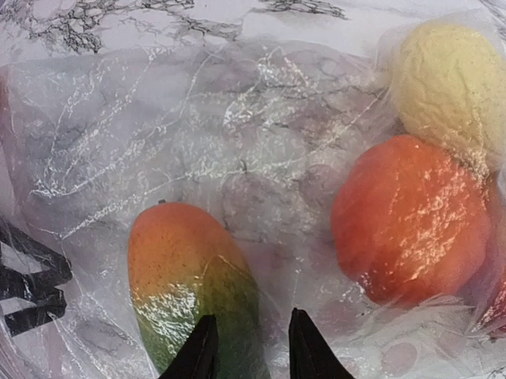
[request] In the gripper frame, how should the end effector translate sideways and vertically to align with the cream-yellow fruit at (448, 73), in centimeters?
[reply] Right: 9.0 centimetres; up: 9.3 centimetres
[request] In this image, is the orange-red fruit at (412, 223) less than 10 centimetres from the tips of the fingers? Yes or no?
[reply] Yes
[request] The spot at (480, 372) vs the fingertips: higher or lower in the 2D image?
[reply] Lower
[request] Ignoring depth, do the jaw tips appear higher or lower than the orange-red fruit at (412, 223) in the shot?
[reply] Lower
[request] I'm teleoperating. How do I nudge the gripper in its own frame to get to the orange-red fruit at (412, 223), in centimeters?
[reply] Right: 6.4 centimetres; up: 3.3 centimetres; forward: 1.7 centimetres
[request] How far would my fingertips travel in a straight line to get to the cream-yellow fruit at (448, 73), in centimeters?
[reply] 13.7 centimetres
